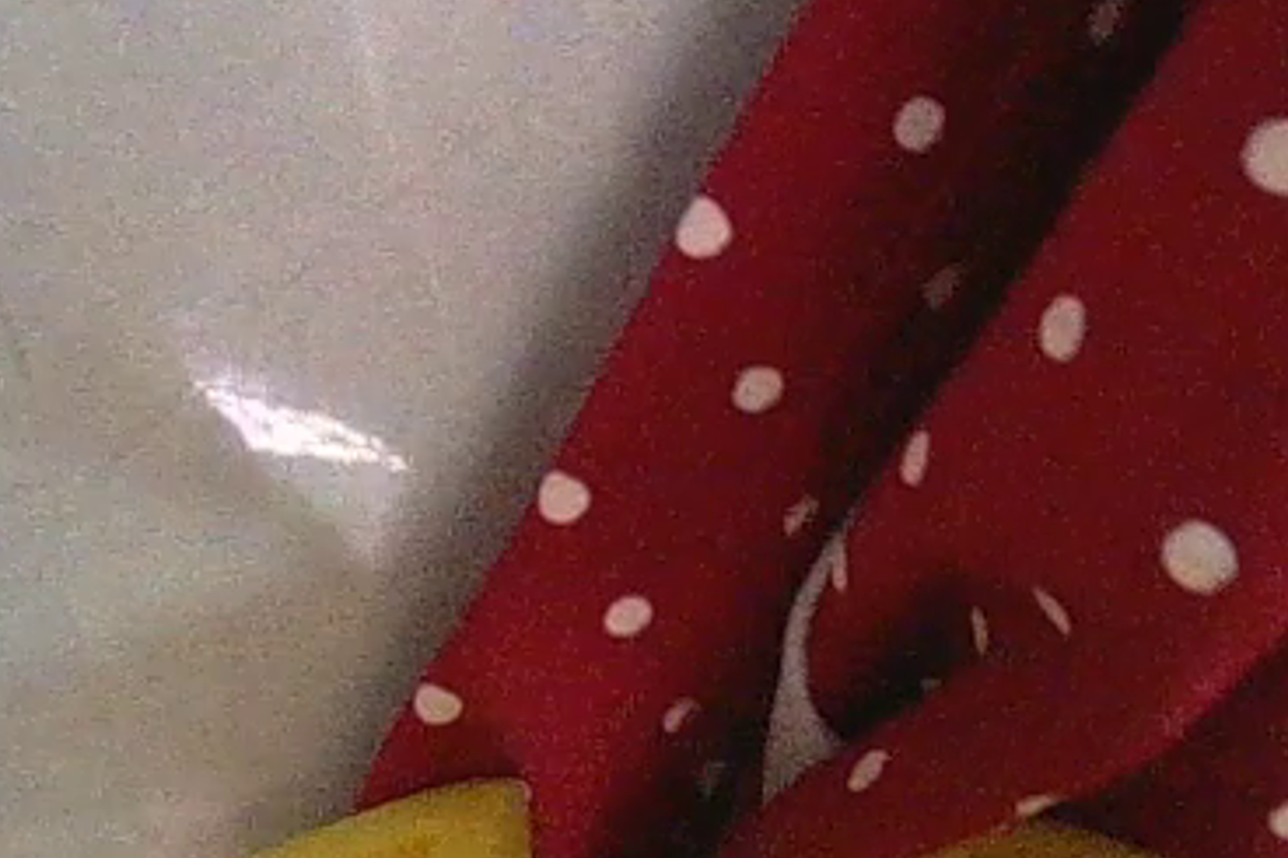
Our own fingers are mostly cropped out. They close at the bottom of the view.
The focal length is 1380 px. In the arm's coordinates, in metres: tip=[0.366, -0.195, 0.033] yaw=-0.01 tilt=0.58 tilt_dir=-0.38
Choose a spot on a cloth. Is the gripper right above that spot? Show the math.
Cloth: pixel (1247, 246)
Where the gripper would land: (698, 850)
Error right in the image: about 0.018 m
Error up in the image: about 0.051 m
Image right, in the arm's axes = (cos(yaw), sin(yaw)) = (cos(-0.01), sin(-0.01)) = (1.000, -0.010)
Image up, in the arm's axes = (-sin(yaw), cos(yaw)) = (0.010, 1.000)
Move = error right * image right + error up * image up = 0.018 * (1.000, -0.010) + 0.051 * (0.010, 1.000) = (0.019, 0.051) m
Goal = tip + move = (0.366, -0.195) + (0.019, 0.051) = (0.385, -0.144) m
Length of the move = sqrt(0.019^2 + 0.051^2) = 0.054 m
Lined up (within 0.02 m)? 0.054 >= 0.02, so no
